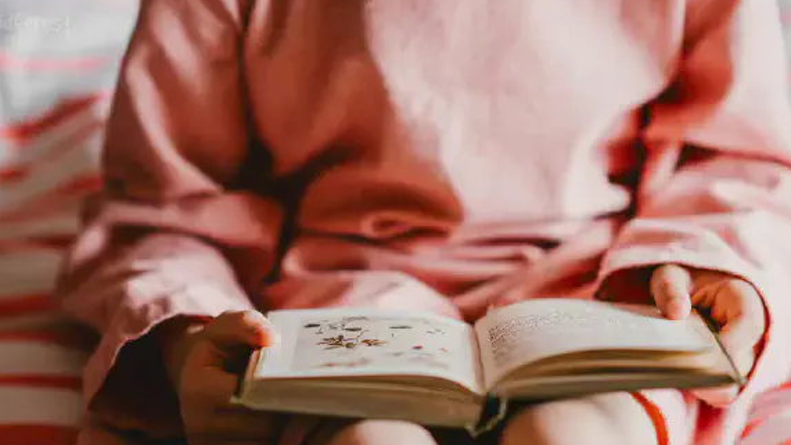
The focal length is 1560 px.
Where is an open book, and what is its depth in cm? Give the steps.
Position in the image: (475, 362)
Opposite edges: (247, 370), (721, 350)
Apparent size = √((721 − 247)² + (370 − 350)²) = 474 px
Actual size ≈ 23.5 cm
Distance = focal length × actual size ÷ apparent size = 1560 × 23.5 ÷ 474 = 77.3 cm
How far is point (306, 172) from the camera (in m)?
1.00
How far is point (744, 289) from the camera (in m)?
0.88
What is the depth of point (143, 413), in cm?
90.5
